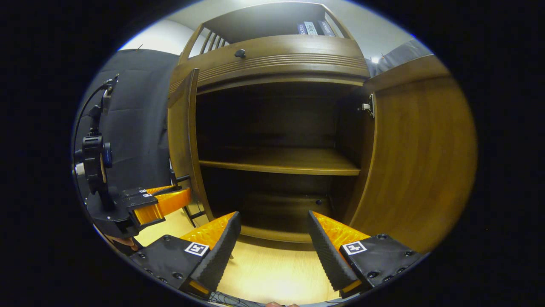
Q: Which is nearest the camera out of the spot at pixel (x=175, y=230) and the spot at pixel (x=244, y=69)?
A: The spot at pixel (x=244, y=69).
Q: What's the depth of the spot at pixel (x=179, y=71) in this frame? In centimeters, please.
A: 24 cm.
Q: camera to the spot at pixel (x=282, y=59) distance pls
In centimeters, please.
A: 19 cm.
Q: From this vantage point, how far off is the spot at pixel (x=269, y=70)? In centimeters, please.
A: 20 cm.
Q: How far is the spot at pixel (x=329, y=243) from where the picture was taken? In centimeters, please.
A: 8 cm.
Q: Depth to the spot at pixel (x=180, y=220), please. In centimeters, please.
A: 51 cm.
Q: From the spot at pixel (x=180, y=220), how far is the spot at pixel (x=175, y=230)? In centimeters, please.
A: 9 cm.
